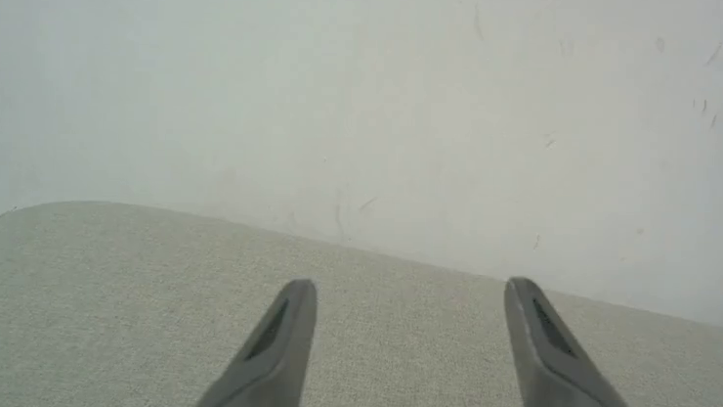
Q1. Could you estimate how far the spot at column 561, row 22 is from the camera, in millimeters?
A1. Approximately 560 millimeters.

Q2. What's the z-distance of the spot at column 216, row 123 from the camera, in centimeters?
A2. Approximately 66.3 centimeters.

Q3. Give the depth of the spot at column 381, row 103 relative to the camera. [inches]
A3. Approximately 24.5 inches.

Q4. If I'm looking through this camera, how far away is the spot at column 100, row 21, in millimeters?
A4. Approximately 641 millimeters.

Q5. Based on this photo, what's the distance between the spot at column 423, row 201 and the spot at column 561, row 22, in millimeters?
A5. Approximately 276 millimeters.

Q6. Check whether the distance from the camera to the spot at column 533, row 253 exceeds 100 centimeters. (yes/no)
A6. No.

